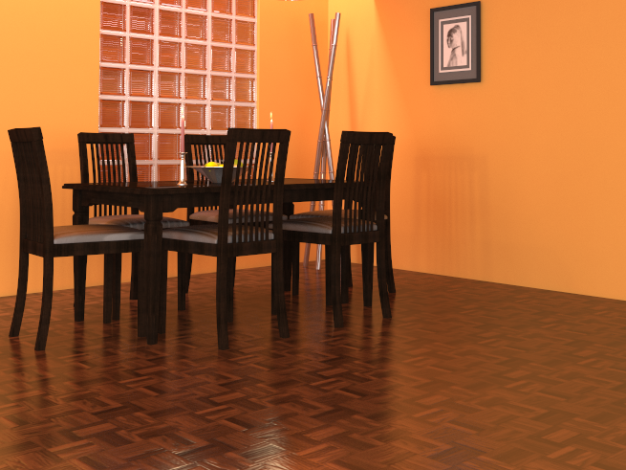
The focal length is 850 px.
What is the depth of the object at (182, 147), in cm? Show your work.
Opposite edges: (182, 112), (181, 183)
True size ≈ 29.6 cm
Size in the image = √((182 - 181)² + (183 - 112)²) = 71 px
Depth = focal length · true size / size in the image = 850 · 29.6 / 71 = 354.4 cm
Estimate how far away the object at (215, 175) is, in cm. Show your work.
Opposite edges: (190, 167), (247, 168)
True size ≈ 25.4 cm
Size in the image = √((247 - 190)² + (168 - 167)²) = 57 px
Depth = focal length · true size / size in the image = 850 · 25.4 / 57 = 378.8 cm
